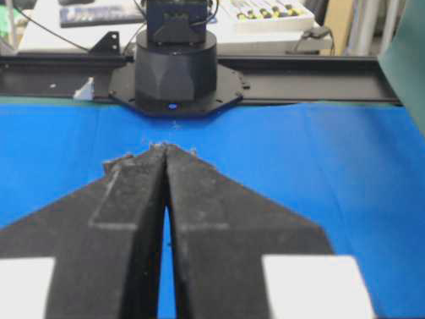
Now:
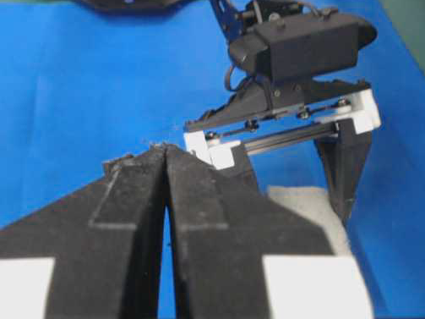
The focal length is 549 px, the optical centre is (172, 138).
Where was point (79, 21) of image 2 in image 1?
[126, 124]
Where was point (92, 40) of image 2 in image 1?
[138, 140]
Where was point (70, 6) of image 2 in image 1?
[118, 110]
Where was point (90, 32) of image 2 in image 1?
[136, 134]
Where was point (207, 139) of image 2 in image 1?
hidden
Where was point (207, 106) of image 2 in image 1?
hidden
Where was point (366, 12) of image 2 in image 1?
[395, 122]
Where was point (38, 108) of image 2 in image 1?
hidden
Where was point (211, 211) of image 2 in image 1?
on the gripper
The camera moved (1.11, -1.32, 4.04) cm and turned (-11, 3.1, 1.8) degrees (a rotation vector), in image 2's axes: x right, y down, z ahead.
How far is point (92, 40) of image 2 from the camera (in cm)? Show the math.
In image 1: (138, 140)
Lens distortion: small
Corrected for the turn = (138, 140) rotated by (11, -3.1, -1.8) degrees = (105, 35)
Disparity in x = 105 - 92 = 13 px
Pixels from centre = 105 - 172 = -67 px
Depth = (focal length * move right - pixels from centre * move ahead) / disparity = (549 * 1.11 - (-67) * 4.04) / 13 = (609.39 - (-270.68)) / 13 = 880.07 / 13 = 67.7 cm
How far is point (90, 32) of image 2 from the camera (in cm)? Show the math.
In image 1: (136, 134)
Lens distortion: small
Corrected for the turn = (136, 134) rotated by (11, -3.1, -1.8) degrees = (103, 28)
Disparity in x = 103 - 90 = 13 px
Pixels from centre = 103 - 172 = -69 px
Depth = (focal length * move right - pixels from centre * move ahead) / disparity = (549 * 1.11 - (-69) * 4.04) / 13 = (609.39 - (-278.76)) / 13 = 888.15 / 13 = 68.3 cm
